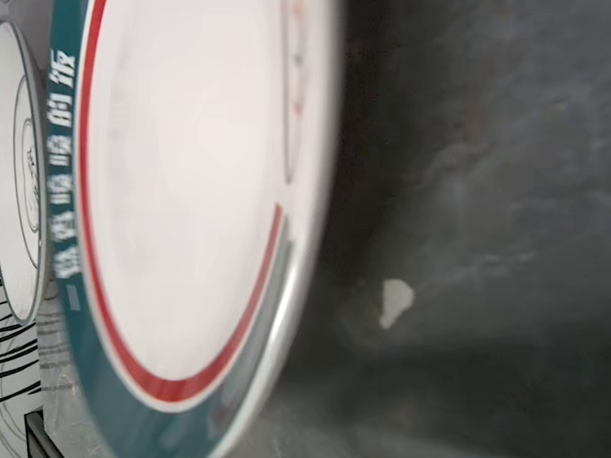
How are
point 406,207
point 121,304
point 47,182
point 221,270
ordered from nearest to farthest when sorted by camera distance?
point 406,207 < point 221,270 < point 121,304 < point 47,182

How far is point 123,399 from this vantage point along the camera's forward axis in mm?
155

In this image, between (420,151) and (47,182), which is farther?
(47,182)

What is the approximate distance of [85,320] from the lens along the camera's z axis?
0.186 metres

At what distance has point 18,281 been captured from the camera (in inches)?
12.69

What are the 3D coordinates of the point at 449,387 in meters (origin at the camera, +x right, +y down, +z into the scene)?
(0.025, 0.028, 0.094)

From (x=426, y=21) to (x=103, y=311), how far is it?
0.491 ft

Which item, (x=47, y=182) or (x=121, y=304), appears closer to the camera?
(x=121, y=304)

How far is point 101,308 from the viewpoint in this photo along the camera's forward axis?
0.181m

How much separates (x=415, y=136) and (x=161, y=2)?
0.094m

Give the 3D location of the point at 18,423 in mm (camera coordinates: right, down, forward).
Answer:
(-294, 188, 411)

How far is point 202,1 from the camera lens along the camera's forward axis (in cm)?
12.6

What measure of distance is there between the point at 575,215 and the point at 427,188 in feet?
0.077

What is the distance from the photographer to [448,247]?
0.094 meters

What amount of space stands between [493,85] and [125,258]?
0.456ft

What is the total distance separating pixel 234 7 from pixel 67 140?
11.7cm

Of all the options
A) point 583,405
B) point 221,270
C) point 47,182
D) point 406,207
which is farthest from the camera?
point 47,182

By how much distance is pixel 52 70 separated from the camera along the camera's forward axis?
19.2 centimetres

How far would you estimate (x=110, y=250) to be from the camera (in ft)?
0.606

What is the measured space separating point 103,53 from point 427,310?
154 mm

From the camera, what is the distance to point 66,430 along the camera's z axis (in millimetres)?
306

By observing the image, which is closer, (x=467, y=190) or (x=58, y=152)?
(x=467, y=190)

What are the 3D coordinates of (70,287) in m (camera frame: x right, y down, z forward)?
(-0.107, 0.025, 0.193)
